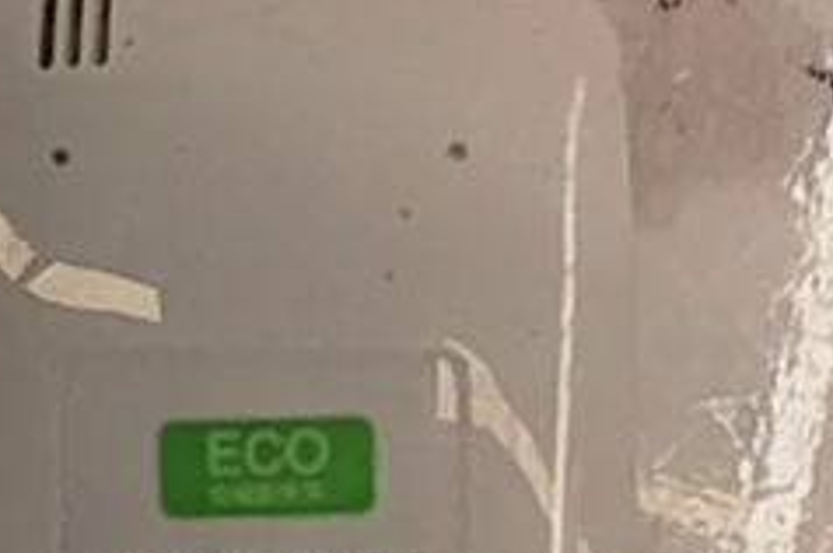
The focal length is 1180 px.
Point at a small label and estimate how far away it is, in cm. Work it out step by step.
Location: (229, 467)
Edge pixels: (159, 467), (376, 467)
Apparent size = 376 − 159 = 217 px
Real size ≈ 1.5 cm
Depth = focal length × real size / apparent size = 1180 × 1.5 / 217 = 8.2 cm
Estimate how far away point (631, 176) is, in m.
0.10
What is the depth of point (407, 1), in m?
0.08
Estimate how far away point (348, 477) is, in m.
0.08
